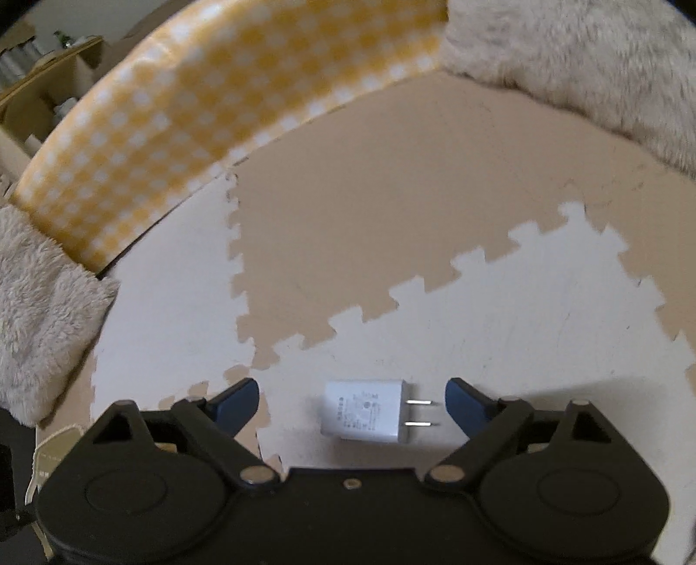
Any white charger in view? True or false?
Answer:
true
